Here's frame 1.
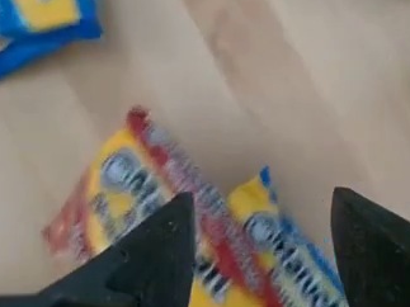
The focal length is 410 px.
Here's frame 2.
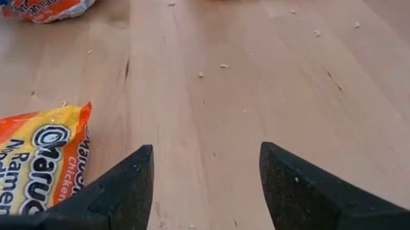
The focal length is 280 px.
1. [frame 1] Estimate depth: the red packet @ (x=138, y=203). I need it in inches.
8.3
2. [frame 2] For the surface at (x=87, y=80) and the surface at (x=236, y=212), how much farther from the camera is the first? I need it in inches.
3.1
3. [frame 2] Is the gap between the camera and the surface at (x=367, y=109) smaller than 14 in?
Yes.
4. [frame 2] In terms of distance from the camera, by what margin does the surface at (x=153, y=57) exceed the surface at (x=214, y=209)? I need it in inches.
3.6
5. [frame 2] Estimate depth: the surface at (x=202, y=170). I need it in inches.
7.3
